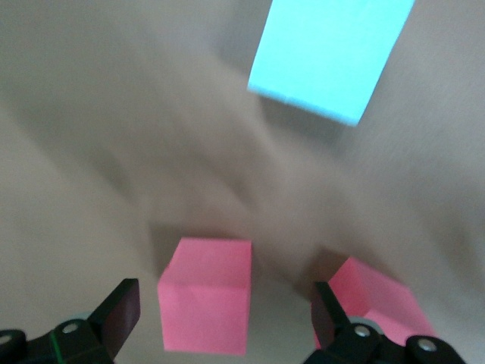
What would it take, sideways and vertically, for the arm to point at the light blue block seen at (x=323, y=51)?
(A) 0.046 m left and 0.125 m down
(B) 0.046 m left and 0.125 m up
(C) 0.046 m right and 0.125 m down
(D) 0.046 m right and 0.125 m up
(D)
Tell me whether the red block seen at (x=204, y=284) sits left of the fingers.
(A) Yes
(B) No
(A)
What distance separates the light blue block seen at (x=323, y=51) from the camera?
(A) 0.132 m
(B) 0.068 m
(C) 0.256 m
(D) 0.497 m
(A)
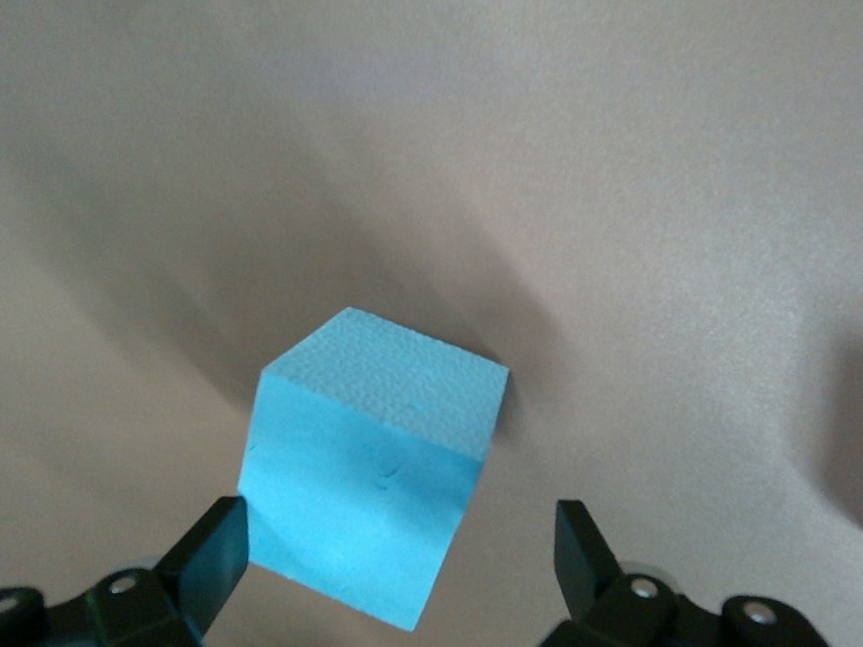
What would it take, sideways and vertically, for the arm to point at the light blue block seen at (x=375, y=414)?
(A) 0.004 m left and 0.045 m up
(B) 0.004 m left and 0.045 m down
(A)
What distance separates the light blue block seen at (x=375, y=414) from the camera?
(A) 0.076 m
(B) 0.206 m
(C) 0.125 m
(C)
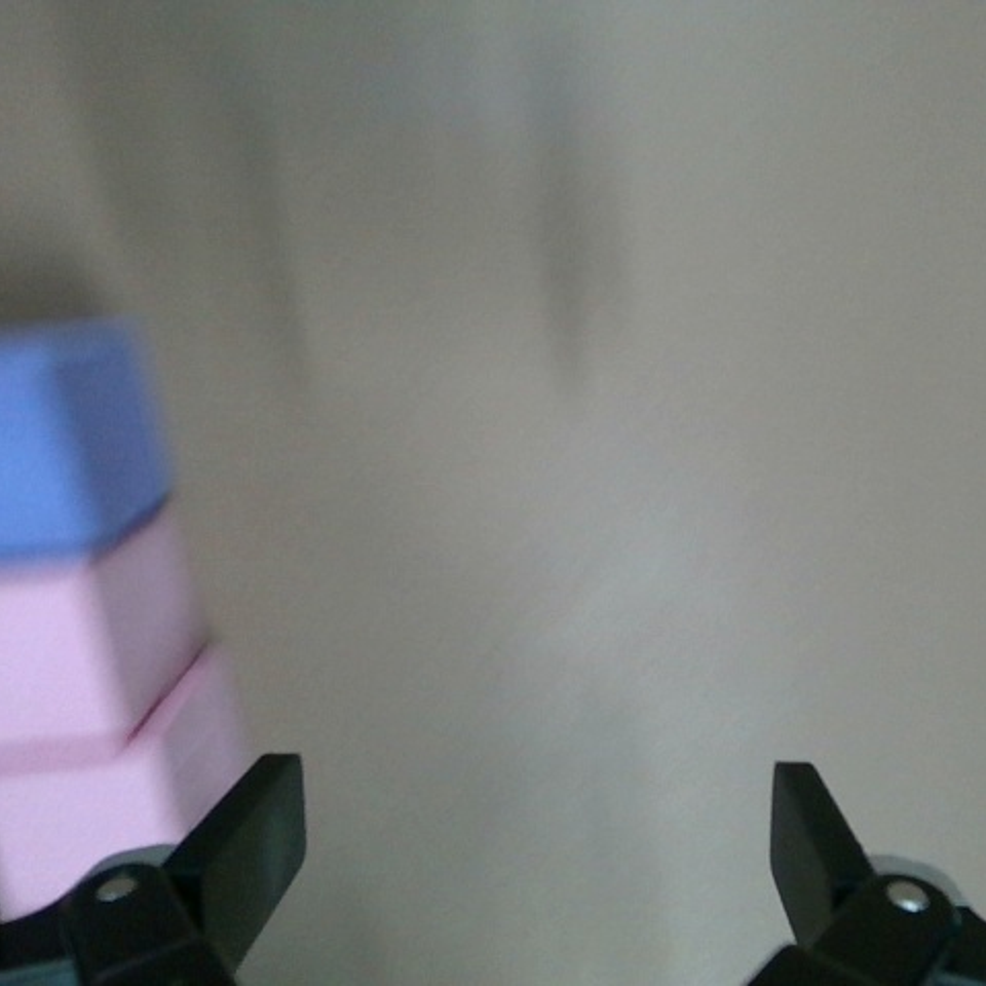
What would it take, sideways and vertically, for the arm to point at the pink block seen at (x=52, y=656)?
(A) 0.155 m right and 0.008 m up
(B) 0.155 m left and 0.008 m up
(B)
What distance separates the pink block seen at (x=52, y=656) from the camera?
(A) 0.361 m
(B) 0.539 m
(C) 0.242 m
(C)
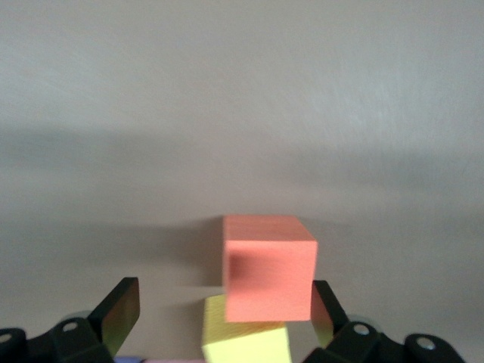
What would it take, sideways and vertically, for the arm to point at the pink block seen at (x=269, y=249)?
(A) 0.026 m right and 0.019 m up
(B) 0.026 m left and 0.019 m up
(A)
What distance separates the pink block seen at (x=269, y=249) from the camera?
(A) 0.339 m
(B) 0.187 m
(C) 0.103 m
(B)
